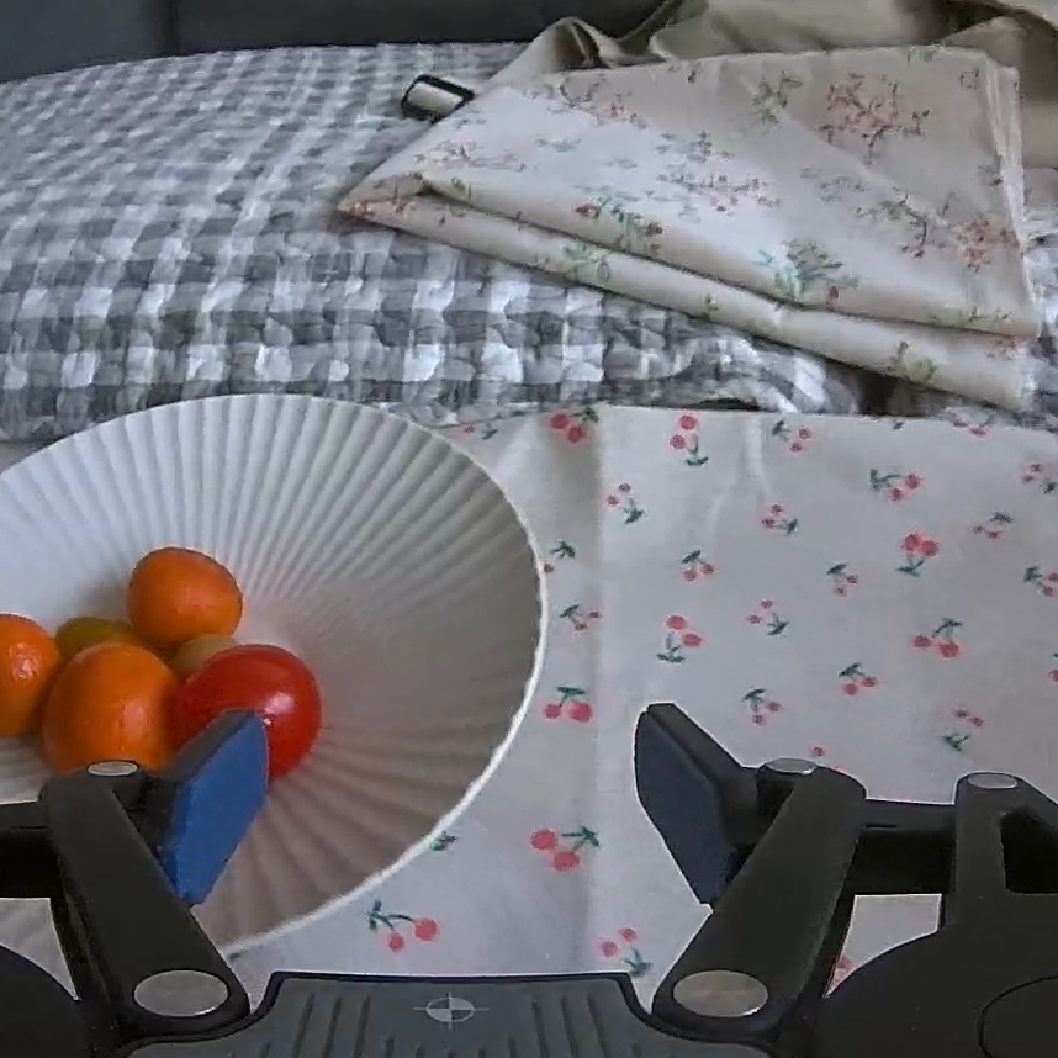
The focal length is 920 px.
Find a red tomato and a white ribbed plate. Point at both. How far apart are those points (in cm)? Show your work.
Red tomato: at (255, 677), depth ~ 22.3 cm
White ribbed plate: at (379, 555), depth ~ 28.4 cm
Offset across the image ~ 3.8 cm
Depth offset = 28.4 - 22.3 = 6.1 cm
Distance = sqrt(offset across the image**2 + depth offset**2) = sqrt(3.8**2 + 6.1**2) = 7.2 cm
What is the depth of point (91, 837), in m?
0.077
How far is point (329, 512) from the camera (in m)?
0.298
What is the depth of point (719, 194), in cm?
39.7
